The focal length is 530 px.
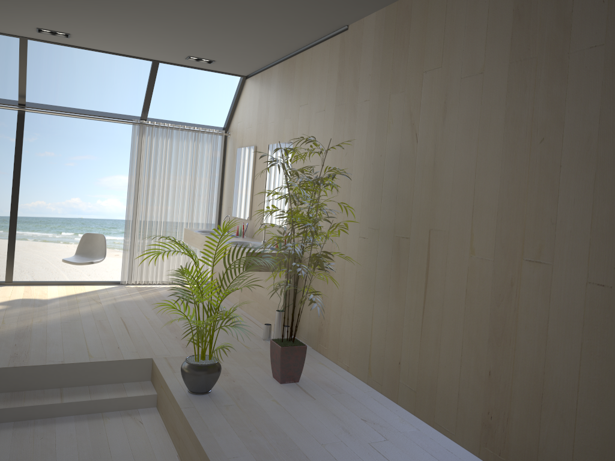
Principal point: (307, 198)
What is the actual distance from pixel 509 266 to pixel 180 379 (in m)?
2.29

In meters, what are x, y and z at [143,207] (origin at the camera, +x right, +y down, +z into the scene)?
(-2.08, 0.11, 6.77)

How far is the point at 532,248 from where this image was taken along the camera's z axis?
103 inches

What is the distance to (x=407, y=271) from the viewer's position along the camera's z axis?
3.48 m

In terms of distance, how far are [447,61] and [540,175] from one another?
3.40 ft

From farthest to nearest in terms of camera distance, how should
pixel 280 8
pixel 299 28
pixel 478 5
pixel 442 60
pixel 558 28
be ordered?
pixel 299 28 → pixel 280 8 → pixel 442 60 → pixel 478 5 → pixel 558 28

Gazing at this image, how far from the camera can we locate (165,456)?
122 inches

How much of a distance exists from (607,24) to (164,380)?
328cm

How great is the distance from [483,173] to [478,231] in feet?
1.06

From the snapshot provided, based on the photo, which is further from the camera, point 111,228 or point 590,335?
point 111,228

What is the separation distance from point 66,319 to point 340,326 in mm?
2606

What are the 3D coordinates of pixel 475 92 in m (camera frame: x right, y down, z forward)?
(0.96, -0.61, 3.03)

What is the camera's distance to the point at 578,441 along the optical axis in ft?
7.61

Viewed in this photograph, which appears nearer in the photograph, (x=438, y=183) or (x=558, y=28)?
(x=558, y=28)

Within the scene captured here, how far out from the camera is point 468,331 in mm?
2957

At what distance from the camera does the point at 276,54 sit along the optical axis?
18.1 ft

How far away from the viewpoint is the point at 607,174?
2279 millimetres

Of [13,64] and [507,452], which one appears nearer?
[507,452]

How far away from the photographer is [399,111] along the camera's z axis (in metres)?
3.69

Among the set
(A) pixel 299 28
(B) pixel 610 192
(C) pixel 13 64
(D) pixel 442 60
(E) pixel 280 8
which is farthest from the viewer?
(C) pixel 13 64

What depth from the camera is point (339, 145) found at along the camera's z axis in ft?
12.6

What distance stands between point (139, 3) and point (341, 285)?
9.14 feet

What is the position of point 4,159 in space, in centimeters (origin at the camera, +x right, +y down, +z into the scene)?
(-856, -111, 1502)
